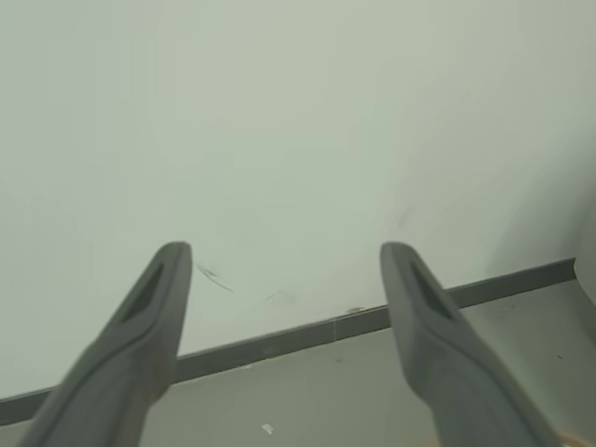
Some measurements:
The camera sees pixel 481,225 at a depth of 685 mm.
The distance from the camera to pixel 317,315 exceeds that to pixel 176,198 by 166 mm.
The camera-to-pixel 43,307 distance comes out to 581 mm.
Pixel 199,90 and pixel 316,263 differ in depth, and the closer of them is pixel 199,90.
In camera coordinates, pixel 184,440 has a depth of 617 mm.
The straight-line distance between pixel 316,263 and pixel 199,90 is 284 mm.
